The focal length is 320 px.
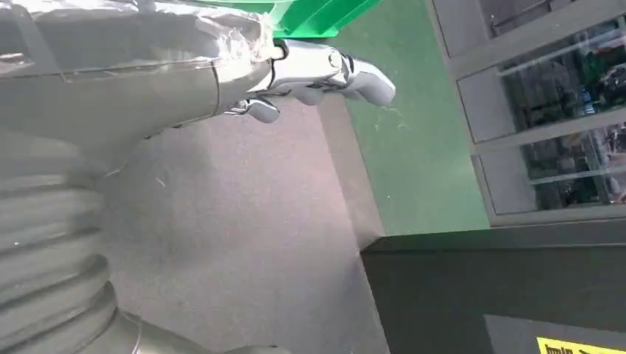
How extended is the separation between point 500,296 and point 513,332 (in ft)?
0.09

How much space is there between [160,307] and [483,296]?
20.3 centimetres

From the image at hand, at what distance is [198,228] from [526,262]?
20.1 cm

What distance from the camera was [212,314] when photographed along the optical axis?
18.1 cm

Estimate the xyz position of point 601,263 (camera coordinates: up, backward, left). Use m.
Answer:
(-0.046, -0.169, -0.153)

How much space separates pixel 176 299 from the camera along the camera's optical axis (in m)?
0.17

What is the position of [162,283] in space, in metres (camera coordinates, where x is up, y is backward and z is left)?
(-0.056, -0.166, 0.083)

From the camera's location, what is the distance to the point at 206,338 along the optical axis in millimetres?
176

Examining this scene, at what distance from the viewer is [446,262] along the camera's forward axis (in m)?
0.23

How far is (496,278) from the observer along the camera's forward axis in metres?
0.21

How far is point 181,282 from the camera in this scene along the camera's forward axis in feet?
0.57

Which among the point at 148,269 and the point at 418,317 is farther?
the point at 418,317

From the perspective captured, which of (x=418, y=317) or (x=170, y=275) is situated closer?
(x=170, y=275)

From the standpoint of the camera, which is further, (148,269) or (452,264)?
(452,264)

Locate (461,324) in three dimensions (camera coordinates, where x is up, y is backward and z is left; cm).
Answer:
(-10.8, -23.1, -10.6)

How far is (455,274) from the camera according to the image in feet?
0.74

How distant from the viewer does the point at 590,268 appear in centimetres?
17.2

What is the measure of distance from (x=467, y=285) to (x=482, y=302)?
0.01 meters

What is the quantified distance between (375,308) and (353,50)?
298 millimetres

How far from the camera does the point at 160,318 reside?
16.2 cm

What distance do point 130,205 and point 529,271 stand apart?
234 millimetres
